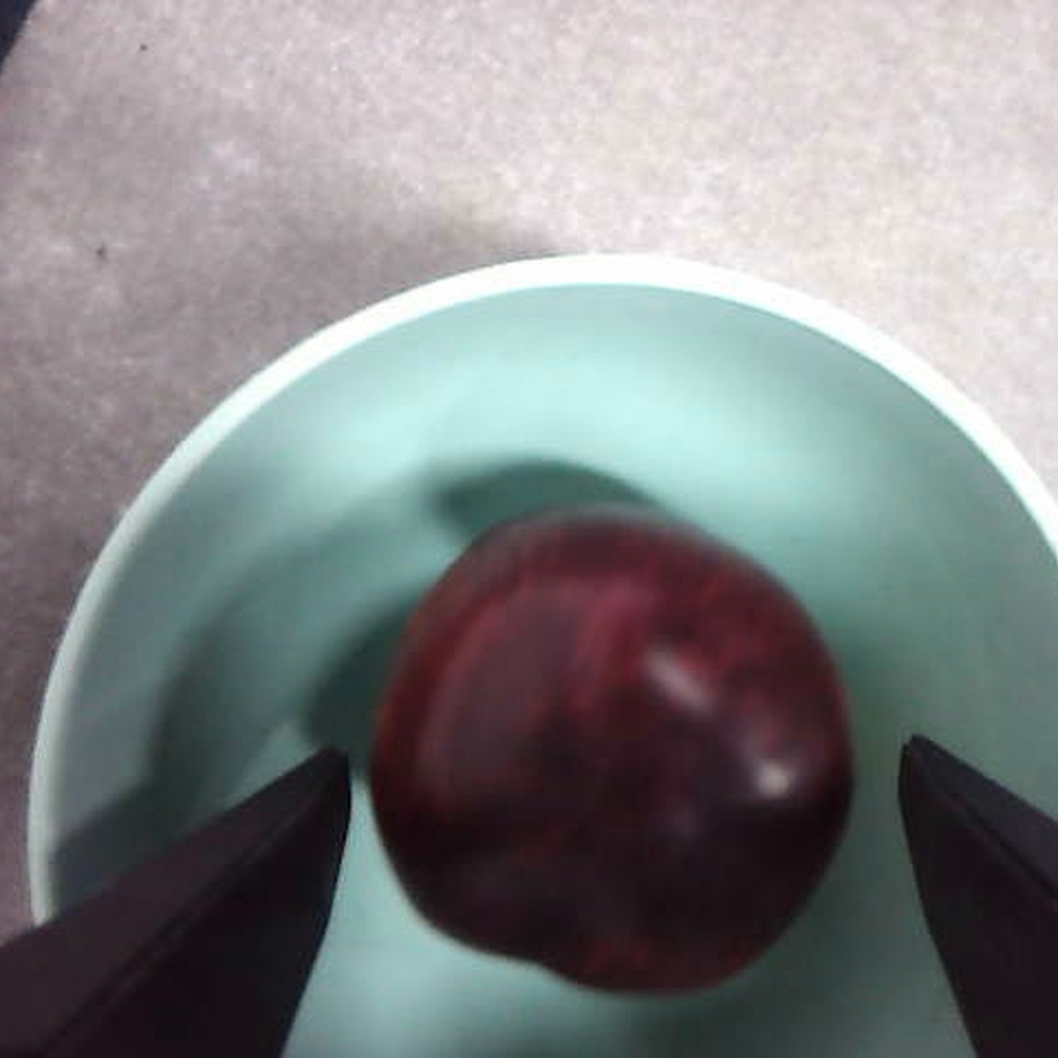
What's the as-the-crow-flies distance from the dark maroon plum seen at (613, 664) to the teal bowl seen at (569, 276)?
0.043 m
would the dark maroon plum be more than 0.1 m across
(yes/no)
no
